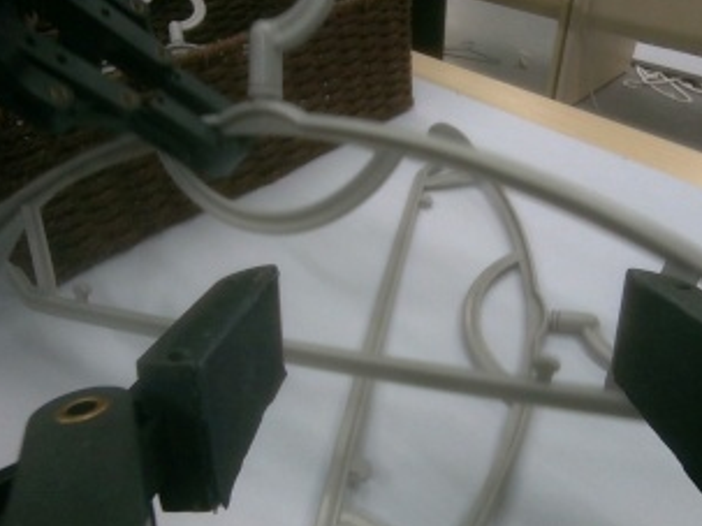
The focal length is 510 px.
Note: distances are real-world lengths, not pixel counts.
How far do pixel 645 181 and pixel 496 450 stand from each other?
0.913 ft

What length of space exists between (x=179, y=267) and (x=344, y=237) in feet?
0.39

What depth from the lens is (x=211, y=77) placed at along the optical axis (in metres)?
0.37

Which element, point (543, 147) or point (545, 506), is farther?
point (543, 147)

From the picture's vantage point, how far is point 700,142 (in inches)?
60.97

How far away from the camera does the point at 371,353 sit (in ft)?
0.98

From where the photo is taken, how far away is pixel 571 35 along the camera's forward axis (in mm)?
1576

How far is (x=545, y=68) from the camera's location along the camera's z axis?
6.656ft

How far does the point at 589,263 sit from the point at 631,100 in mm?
1798

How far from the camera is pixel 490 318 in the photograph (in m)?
0.31

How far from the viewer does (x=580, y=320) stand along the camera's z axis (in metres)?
0.29

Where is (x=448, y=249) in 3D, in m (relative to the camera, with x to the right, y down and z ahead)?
(0.072, -0.010, 0.363)

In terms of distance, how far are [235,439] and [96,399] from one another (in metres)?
0.02

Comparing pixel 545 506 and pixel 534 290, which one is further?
pixel 534 290

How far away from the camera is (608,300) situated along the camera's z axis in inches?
12.30

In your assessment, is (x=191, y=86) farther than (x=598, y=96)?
No

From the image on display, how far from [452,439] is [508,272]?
0.13 metres

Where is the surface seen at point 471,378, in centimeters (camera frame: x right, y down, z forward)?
(6.6, 6.4, 27.1)

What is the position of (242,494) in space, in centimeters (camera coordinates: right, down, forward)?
(-5.2, 11.2, 25.0)

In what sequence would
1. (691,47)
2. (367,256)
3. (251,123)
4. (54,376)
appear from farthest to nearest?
(691,47) → (367,256) → (54,376) → (251,123)

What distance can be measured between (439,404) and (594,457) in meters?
0.08

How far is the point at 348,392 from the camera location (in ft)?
0.94

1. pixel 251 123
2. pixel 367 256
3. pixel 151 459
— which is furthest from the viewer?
pixel 367 256
